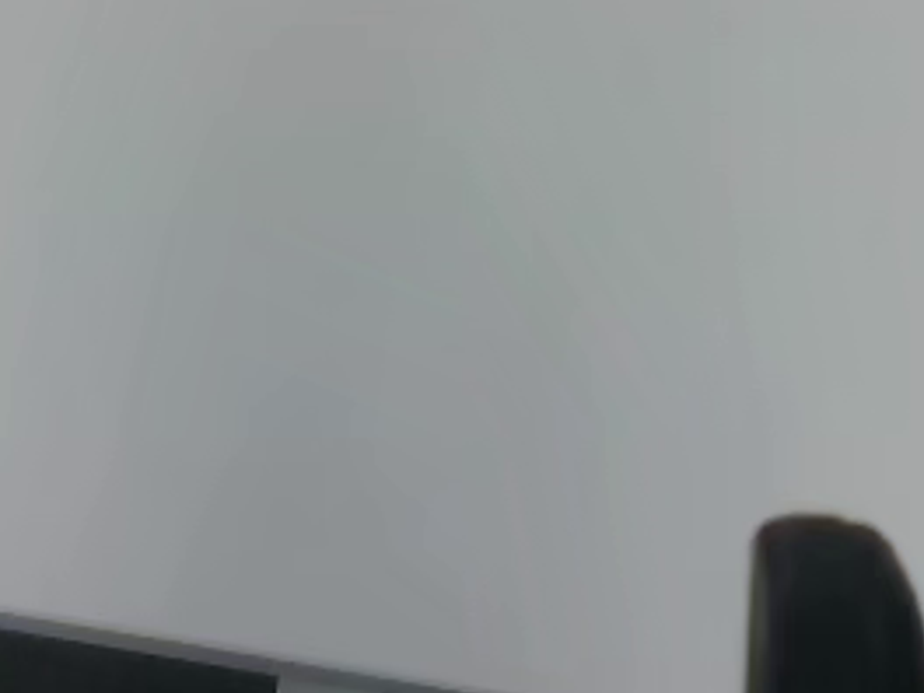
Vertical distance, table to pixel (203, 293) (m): 0.000
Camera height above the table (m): 0.471
